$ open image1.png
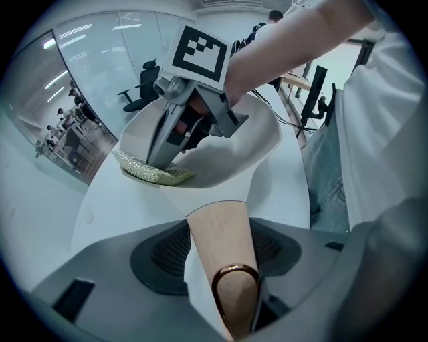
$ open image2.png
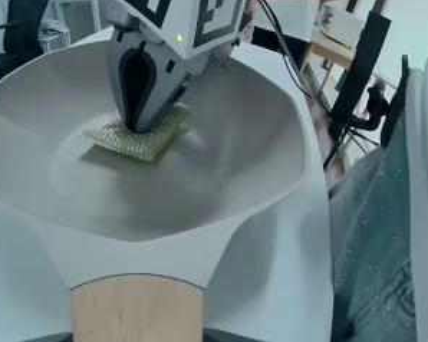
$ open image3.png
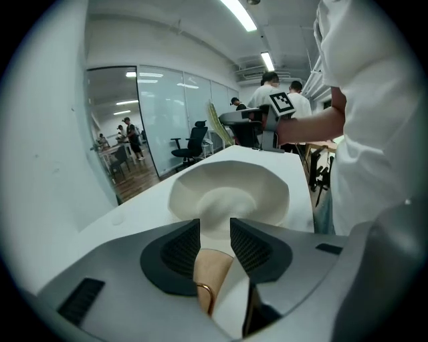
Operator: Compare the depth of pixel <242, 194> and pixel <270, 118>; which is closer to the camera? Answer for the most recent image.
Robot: Pixel <270, 118>.
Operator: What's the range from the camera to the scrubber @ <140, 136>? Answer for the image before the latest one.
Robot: About 0.24 m.
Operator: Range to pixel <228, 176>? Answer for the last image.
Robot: About 0.38 m.
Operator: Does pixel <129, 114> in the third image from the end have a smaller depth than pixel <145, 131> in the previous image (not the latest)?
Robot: No.
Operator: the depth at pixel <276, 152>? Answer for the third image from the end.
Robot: About 0.23 m.
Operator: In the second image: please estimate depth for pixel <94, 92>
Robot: About 0.27 m.
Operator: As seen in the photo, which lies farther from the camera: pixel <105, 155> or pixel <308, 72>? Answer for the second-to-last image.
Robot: Pixel <308, 72>.
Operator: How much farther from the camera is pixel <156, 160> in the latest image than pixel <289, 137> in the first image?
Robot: 1.75 m.
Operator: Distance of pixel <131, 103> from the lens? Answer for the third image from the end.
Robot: About 1.32 m.
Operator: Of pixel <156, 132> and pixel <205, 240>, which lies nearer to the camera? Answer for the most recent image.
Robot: Pixel <205, 240>.
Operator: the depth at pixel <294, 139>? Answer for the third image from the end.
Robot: About 0.25 m.
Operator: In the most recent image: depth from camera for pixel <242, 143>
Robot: About 0.27 m.
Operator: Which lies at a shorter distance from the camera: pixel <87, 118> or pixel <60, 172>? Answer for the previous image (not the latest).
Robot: Pixel <60, 172>.
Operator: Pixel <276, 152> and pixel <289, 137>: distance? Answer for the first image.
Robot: About 0.08 m.
